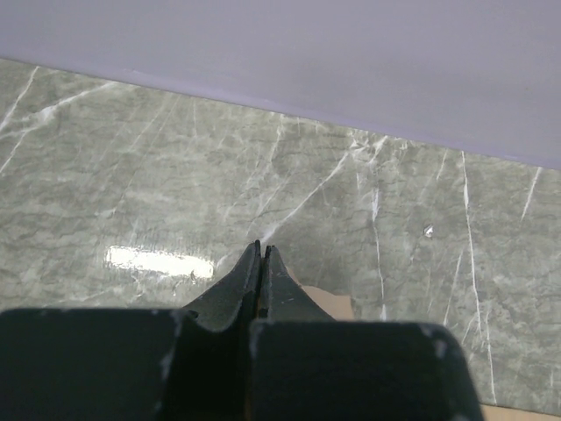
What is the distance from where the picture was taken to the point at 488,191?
0.353 metres

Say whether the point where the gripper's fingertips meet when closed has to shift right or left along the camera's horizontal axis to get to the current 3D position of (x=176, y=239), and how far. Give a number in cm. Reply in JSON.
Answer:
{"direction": "left", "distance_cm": 8.4}

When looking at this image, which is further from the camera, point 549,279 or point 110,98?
point 549,279

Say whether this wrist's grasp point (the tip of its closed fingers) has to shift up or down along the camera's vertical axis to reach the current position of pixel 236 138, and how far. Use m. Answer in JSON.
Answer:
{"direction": "up", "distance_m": 0.088}

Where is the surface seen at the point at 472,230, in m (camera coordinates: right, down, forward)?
(0.195, 0.018, 0.344)

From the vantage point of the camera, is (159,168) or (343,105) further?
(343,105)

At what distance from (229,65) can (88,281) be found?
0.229 metres

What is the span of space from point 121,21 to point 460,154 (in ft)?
1.168

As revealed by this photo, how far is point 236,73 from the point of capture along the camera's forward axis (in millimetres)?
324

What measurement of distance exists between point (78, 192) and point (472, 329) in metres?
0.384

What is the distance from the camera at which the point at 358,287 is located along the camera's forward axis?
0.318m

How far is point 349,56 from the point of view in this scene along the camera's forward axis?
32.5cm

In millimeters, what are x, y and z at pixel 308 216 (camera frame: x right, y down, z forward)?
(27, 3, 321)

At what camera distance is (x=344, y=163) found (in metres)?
0.334

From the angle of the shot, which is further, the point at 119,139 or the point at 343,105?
the point at 343,105

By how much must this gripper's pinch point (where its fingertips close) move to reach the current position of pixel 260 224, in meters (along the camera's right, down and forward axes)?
(-0.011, -0.007, 0.164)

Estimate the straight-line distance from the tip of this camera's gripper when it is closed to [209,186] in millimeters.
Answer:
177

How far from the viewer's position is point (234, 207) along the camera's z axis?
31.2 centimetres

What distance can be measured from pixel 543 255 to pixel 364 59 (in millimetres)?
272

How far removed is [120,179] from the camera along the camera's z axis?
30.1cm

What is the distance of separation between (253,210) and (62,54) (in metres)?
0.223

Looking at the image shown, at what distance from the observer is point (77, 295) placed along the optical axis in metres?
0.282

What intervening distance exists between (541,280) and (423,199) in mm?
149

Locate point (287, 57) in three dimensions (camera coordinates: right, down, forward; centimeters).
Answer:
(0.7, -14.7, 32.5)

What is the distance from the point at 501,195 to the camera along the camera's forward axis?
0.355 meters
